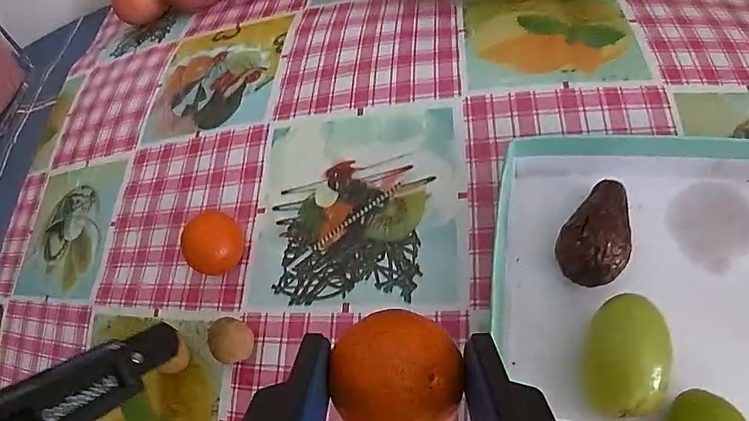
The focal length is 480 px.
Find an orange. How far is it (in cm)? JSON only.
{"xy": [396, 369], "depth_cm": 10.5}
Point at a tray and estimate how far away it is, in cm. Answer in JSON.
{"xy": [735, 254], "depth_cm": 18.9}
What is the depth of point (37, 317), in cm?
27.9
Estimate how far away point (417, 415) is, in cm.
10.4
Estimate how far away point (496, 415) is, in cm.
8.3
